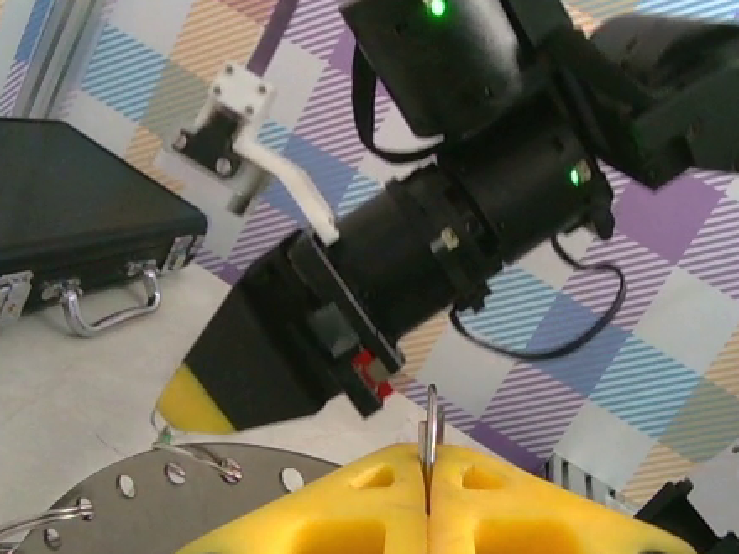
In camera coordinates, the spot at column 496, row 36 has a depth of 8.8 inches.
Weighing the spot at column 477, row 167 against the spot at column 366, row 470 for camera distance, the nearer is the spot at column 366, row 470.
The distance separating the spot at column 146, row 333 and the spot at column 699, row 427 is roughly 22.5 inches.
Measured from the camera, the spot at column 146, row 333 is 22.3 inches away.
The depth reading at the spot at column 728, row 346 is 26.7 inches.
